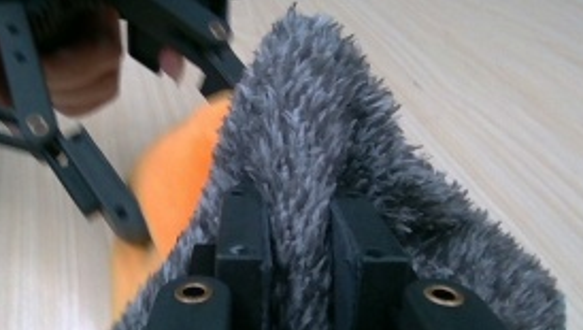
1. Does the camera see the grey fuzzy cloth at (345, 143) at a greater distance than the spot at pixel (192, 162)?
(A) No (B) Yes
A
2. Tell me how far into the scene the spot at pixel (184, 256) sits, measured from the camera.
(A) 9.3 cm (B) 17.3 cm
A
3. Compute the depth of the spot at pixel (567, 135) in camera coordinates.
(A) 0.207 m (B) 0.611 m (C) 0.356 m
C
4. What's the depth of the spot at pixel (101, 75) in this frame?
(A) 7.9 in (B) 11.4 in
A
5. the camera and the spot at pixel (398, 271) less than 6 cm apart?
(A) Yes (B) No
B
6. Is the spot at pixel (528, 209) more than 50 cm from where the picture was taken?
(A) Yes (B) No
B
